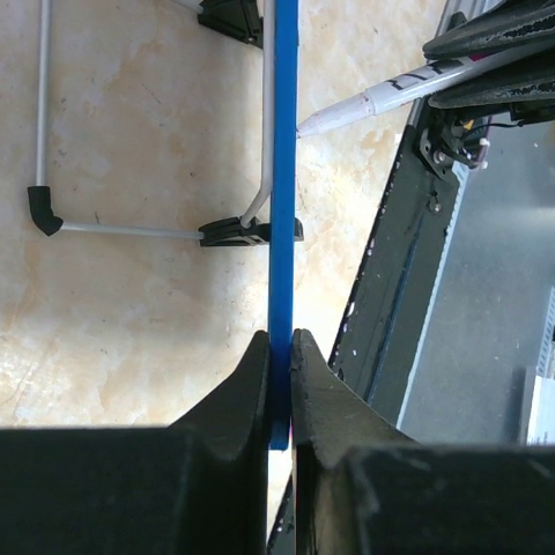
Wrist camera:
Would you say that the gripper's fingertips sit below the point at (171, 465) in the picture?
no

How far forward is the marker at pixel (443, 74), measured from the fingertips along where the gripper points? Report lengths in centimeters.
8.0 centimeters

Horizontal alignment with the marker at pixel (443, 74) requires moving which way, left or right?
right

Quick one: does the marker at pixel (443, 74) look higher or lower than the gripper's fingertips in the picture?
higher

